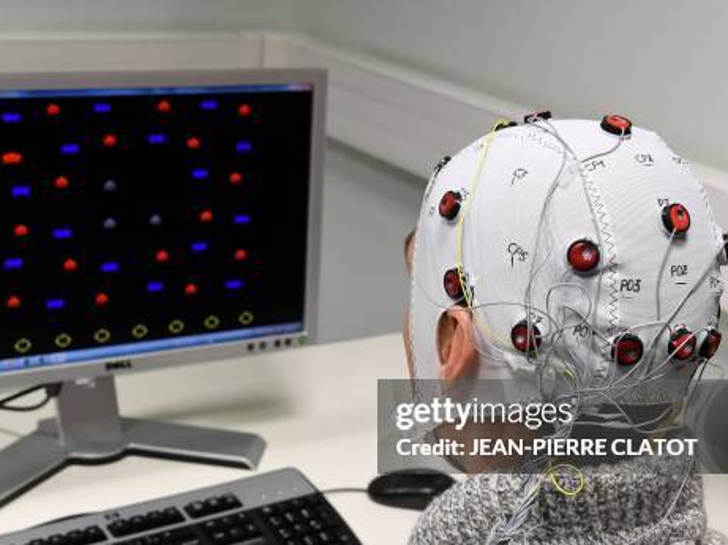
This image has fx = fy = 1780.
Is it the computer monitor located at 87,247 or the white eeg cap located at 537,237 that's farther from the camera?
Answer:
The computer monitor lies farther out.
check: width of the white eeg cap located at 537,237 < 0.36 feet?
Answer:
Nope
